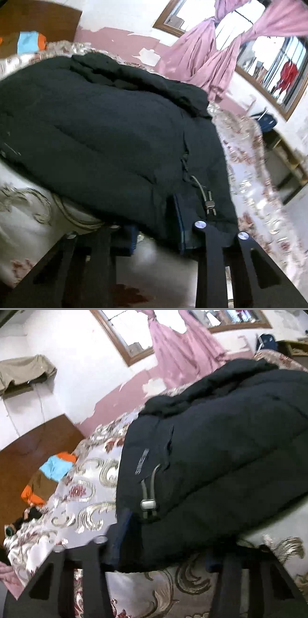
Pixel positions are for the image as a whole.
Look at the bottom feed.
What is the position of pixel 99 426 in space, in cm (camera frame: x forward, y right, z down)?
(152.3, -60.8, -42.8)

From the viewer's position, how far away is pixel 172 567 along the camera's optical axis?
110 mm

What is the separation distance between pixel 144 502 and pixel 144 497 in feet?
0.038

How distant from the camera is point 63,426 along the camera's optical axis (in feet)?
4.226

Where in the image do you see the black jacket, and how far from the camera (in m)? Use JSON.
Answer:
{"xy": [223, 452], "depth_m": 0.099}

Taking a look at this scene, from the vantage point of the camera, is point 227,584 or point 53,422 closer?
point 227,584

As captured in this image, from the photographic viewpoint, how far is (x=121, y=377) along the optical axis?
1243mm

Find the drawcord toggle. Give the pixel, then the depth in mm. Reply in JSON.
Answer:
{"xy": [148, 504], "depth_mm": 118}

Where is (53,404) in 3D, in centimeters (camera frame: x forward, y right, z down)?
(128.9, -115.8, -71.3)

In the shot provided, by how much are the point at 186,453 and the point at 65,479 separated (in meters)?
0.745

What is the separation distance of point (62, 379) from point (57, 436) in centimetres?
73.0

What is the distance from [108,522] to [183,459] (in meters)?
0.145

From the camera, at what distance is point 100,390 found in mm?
1315

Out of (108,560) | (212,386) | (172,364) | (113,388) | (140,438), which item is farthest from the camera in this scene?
(113,388)

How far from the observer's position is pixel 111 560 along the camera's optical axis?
0.059 metres

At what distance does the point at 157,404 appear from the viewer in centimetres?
36.9

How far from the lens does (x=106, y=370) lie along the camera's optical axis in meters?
1.201

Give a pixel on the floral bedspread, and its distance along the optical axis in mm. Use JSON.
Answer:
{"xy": [87, 490], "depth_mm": 251}

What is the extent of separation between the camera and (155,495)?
0.413 feet

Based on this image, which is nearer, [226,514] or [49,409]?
[226,514]
